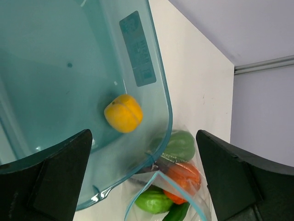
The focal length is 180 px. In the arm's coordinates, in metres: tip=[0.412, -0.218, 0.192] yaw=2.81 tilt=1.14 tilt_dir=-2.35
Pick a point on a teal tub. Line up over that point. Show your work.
Teal tub: pixel (55, 69)
Where the gripper would land: (66, 130)
Gap right in the picture ≈ -0.022 m
Gap up in the picture ≈ 0.094 m
Picture right, in the arm's axes = (cos(yaw), sin(yaw)) = (cos(2.81), sin(2.81)) = (-0.946, 0.326)
Picture up, in the arm's axes = (-sin(yaw), cos(yaw)) = (-0.326, -0.946)
Move = gap right × picture right + gap up × picture up = -0.022 × (-0.946, 0.326) + 0.094 × (-0.326, -0.946) = (-0.010, -0.096) m
New position = tip + move = (0.412, -0.218) + (-0.010, -0.096) = (0.402, -0.314) m
Length of the move = √((-0.010)² + (-0.096)²) = 0.097 m
Lined up before moving (within 0.02 m)? 0.097 ≥ 0.02, so no
